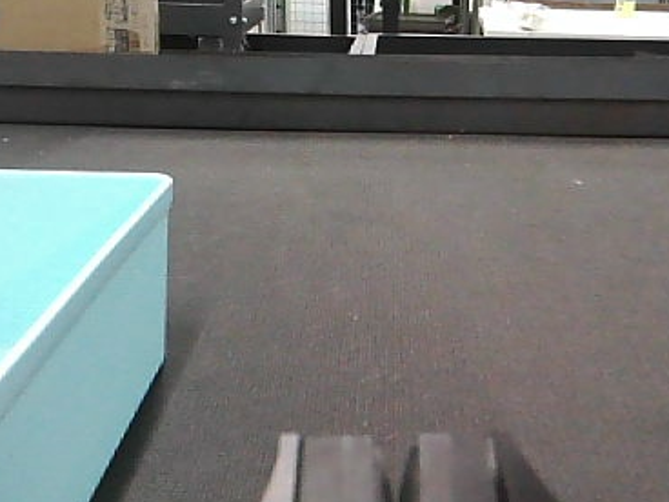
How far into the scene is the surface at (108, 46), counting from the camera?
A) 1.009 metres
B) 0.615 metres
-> A) 1.009 metres
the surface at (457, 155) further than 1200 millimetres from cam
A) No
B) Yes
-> A) No
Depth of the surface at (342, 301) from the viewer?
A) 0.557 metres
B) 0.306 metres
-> A) 0.557 metres
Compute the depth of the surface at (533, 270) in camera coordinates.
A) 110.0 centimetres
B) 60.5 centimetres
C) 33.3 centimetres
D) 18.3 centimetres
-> B) 60.5 centimetres
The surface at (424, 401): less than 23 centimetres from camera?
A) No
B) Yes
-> A) No
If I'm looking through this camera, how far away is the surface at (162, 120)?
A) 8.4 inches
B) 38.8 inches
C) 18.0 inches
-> B) 38.8 inches
